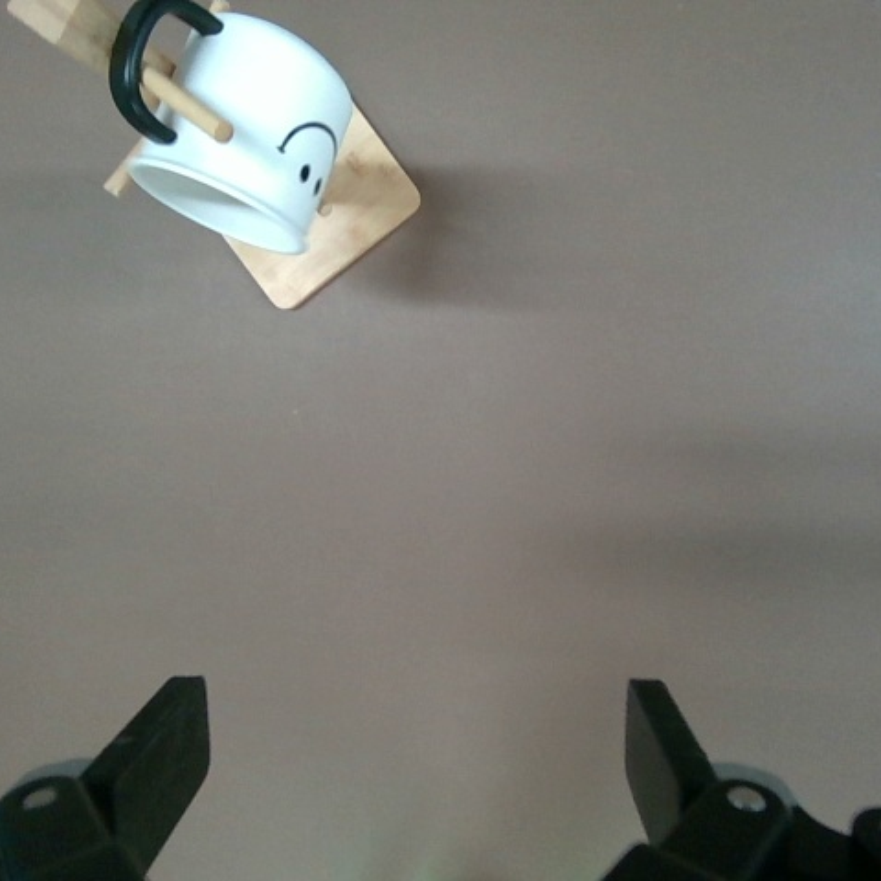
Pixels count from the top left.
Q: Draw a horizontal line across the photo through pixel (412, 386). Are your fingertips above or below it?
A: below
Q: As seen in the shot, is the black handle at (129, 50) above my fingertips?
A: yes
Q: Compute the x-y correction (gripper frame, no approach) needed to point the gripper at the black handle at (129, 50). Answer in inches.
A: left by 5.3 in and up by 8.7 in
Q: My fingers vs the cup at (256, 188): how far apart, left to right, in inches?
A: left by 3.6 in
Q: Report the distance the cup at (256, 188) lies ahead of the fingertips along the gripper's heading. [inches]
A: approx. 7.7 in
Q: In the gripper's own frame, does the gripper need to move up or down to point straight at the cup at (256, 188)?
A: up
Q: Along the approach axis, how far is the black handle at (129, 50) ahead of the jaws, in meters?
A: approx. 0.160 m
